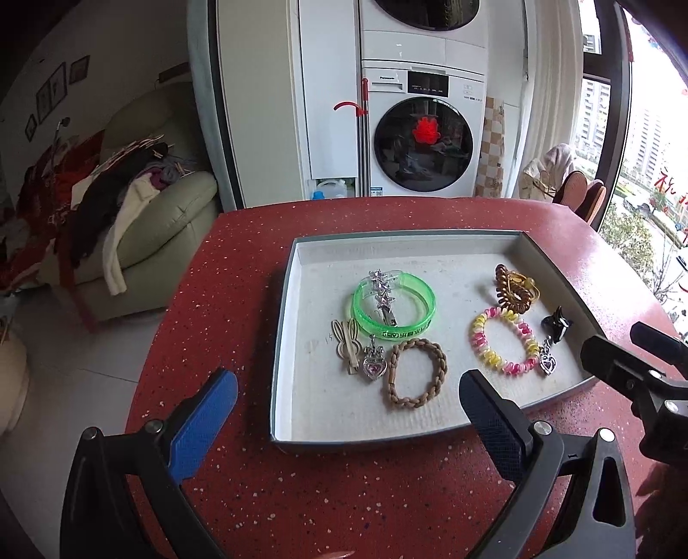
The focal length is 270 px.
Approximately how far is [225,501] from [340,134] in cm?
131.3

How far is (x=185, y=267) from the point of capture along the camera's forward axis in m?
0.799

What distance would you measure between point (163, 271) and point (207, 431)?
0.920m

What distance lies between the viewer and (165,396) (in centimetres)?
18.3

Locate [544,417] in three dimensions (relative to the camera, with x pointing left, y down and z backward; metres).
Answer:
(-0.158, 0.099, -0.152)

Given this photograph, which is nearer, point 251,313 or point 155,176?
point 251,313

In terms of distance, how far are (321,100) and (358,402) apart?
4.063 ft

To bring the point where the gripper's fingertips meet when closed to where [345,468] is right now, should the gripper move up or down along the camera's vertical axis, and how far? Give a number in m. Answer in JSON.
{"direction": "down", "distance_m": 0.079}

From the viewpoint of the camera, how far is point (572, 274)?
27.4 centimetres

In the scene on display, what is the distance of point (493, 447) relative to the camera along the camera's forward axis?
71 mm

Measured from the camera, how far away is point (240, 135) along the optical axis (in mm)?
796

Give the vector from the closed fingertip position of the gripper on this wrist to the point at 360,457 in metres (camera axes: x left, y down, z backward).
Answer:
(-0.010, 0.073, -0.021)

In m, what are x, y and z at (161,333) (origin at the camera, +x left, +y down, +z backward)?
(0.200, 0.042, -0.233)

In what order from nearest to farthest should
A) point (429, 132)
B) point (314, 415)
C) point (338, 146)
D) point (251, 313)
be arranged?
point (314, 415)
point (251, 313)
point (429, 132)
point (338, 146)

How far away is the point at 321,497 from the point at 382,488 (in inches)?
1.54

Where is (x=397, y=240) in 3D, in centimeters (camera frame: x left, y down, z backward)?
(-5.6, -5.9, -28.6)

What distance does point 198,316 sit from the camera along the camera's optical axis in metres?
0.252

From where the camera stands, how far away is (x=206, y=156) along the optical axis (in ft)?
3.144

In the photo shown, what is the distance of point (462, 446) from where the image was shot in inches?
5.86

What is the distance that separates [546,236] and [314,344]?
409 mm

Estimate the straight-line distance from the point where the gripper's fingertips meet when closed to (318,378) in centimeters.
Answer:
7.4

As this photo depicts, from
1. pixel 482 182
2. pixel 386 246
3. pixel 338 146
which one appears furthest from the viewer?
pixel 482 182

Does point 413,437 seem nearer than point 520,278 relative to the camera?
Yes

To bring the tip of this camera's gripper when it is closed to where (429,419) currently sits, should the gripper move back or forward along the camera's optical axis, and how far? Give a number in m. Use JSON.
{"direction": "forward", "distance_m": 0.034}

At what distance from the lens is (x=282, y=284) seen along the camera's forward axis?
28.2 centimetres

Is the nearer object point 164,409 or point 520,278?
point 164,409

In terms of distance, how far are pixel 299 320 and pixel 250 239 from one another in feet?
0.600
